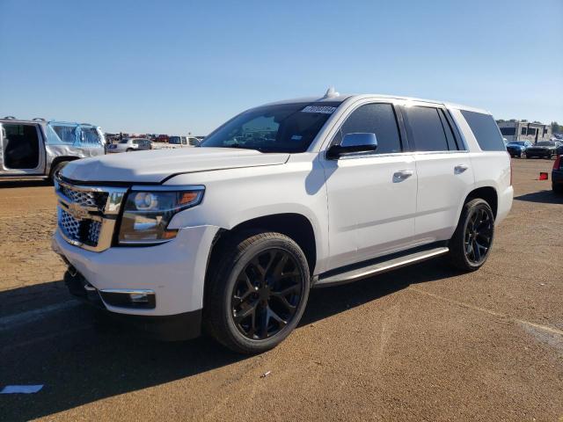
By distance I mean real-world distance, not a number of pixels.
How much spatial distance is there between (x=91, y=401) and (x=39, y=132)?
11.9m

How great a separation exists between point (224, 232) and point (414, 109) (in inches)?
104

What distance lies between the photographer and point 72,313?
12.3 feet

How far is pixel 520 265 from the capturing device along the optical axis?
17.9ft

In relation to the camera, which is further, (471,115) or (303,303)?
(471,115)

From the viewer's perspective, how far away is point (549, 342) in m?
3.36

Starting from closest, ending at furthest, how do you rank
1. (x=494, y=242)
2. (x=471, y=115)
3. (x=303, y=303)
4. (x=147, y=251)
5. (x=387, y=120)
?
(x=147, y=251)
(x=303, y=303)
(x=387, y=120)
(x=471, y=115)
(x=494, y=242)

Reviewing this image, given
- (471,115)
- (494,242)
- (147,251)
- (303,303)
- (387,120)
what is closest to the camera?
(147,251)

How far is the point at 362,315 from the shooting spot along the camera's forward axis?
3.83 m

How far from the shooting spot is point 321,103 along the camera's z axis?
390 centimetres

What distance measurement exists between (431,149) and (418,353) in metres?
2.22

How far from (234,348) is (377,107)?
251 centimetres

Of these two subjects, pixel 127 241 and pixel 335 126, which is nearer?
pixel 127 241

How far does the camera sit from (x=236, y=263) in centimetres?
281

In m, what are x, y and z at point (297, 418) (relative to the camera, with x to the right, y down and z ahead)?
(0.09, 1.16, 2.39)

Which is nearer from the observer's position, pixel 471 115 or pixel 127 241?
pixel 127 241

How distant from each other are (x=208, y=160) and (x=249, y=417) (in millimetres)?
1639

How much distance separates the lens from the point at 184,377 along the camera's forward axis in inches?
110

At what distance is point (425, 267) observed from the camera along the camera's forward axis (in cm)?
534

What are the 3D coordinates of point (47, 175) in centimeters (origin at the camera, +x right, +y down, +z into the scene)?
(-686, -104, 1252)

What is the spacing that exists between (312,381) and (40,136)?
12.3 m

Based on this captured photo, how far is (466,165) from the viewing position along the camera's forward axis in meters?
4.77

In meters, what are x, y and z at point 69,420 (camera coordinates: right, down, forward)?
(-1.17, 1.16, 2.36)
